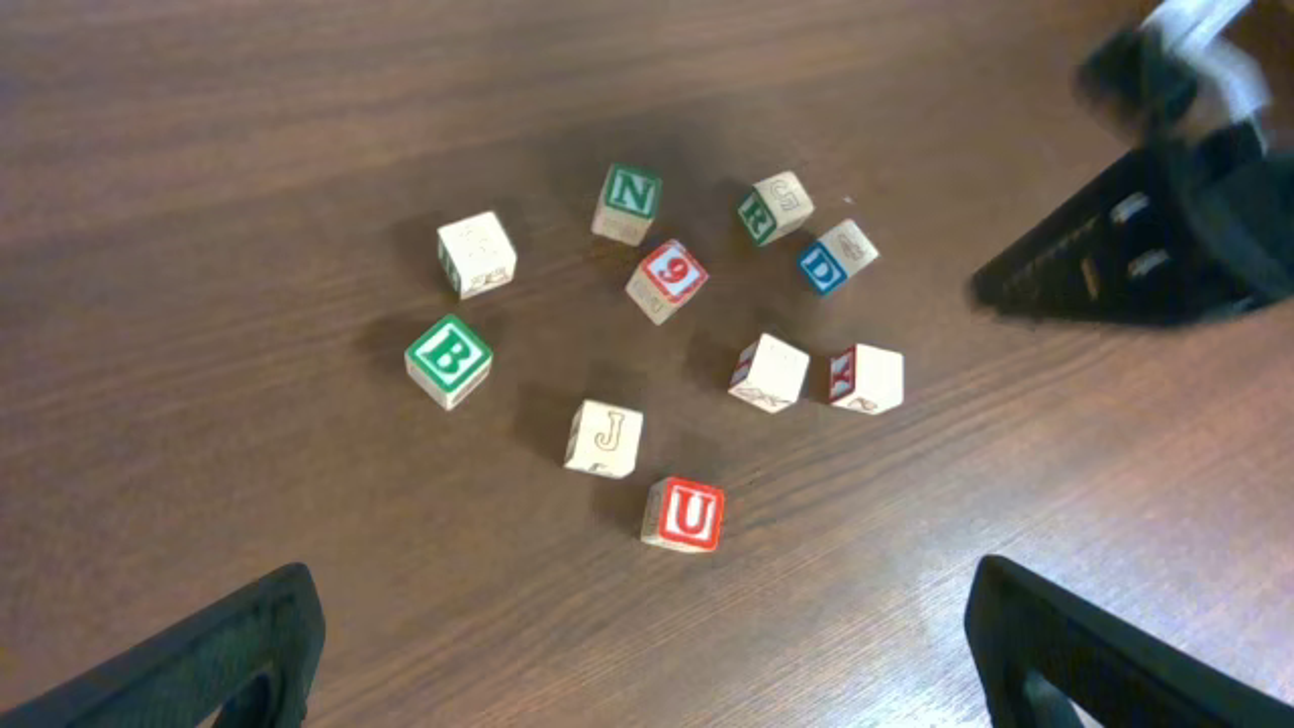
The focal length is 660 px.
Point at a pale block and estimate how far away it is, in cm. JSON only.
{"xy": [599, 447], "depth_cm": 31.7}
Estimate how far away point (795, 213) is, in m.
0.396
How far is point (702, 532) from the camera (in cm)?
31.8
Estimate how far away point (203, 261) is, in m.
0.323
